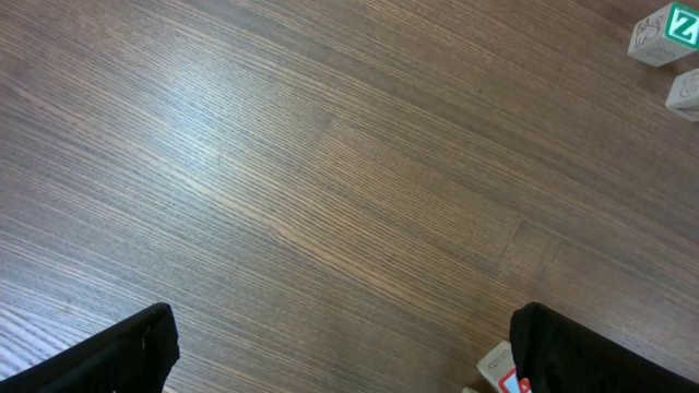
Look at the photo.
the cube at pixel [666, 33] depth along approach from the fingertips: 21.9 cm
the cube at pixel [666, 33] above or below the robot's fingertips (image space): Above
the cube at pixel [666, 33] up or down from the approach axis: Up
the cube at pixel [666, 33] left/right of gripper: Right
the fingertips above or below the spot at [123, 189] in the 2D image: Below
